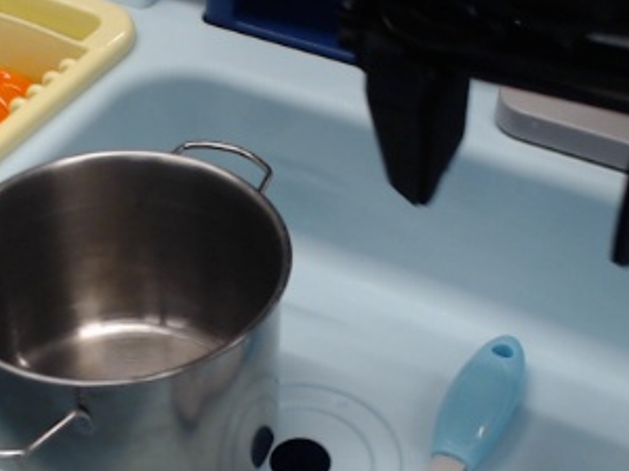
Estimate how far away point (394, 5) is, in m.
0.283
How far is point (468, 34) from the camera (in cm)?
28.4
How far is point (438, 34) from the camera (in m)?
0.285
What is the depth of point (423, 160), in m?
0.307
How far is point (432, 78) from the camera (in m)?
0.291
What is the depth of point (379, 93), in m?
0.293
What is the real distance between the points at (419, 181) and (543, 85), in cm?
4.1
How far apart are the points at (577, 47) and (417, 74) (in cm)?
3.4
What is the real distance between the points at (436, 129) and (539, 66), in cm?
3.6
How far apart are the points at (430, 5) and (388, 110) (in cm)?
2.5
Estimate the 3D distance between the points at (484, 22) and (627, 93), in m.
0.036
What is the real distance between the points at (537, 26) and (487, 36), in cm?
2.5
